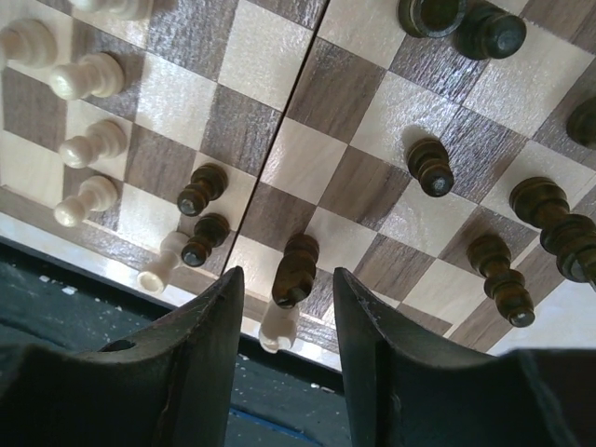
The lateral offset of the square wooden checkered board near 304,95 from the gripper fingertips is 7 mm right.
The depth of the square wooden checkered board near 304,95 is 138 mm.
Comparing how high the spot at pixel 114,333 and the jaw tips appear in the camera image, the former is lower.
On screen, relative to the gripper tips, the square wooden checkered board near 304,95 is higher.
